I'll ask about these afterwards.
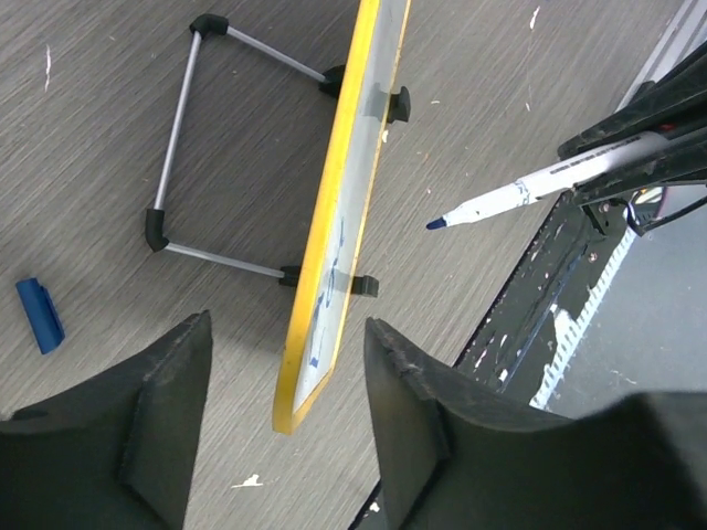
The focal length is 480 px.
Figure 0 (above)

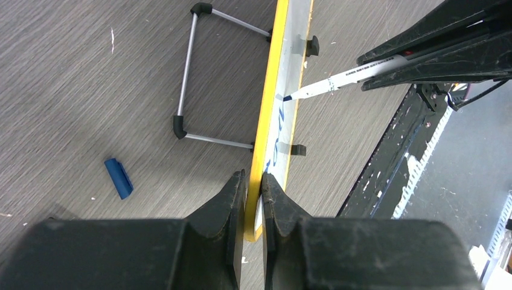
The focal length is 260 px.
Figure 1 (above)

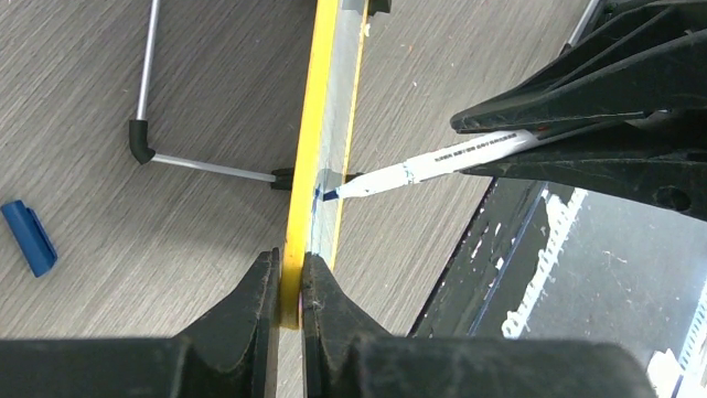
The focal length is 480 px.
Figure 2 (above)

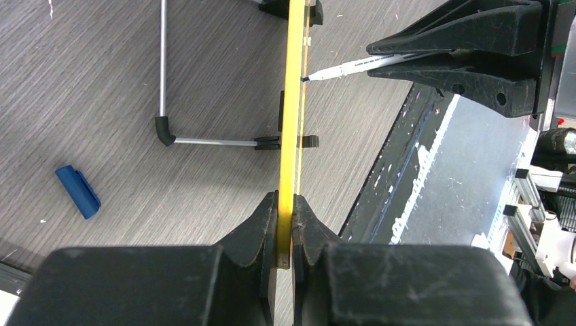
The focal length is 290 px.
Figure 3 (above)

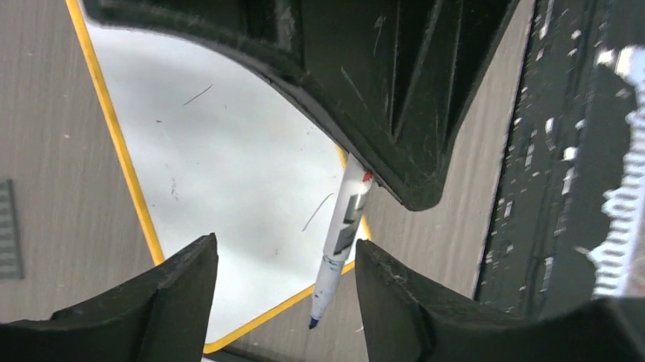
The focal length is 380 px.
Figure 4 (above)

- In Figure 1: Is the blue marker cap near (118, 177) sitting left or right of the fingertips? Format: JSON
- {"estimate": "left"}
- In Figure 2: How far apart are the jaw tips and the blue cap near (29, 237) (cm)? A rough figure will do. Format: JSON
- {"estimate_cm": 17}
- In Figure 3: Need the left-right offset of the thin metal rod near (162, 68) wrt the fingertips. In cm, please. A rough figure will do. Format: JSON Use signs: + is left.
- {"left_cm": 11}
